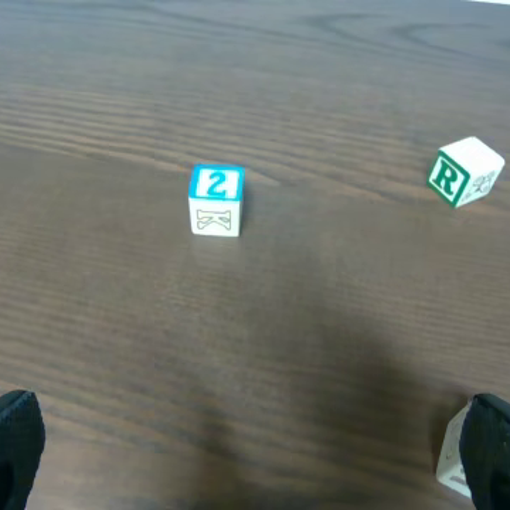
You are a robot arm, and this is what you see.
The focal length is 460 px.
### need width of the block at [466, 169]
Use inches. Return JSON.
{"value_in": 1.7}

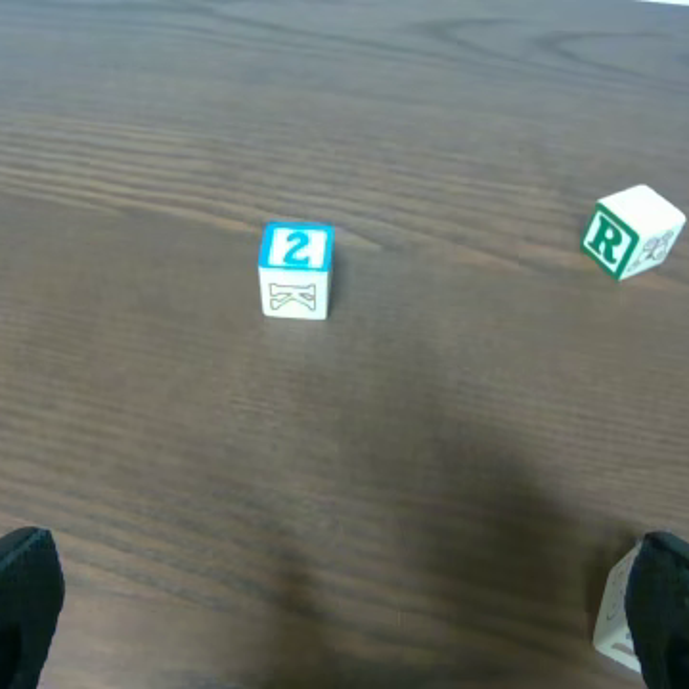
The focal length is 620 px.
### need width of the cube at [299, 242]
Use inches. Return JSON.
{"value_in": 1.1}

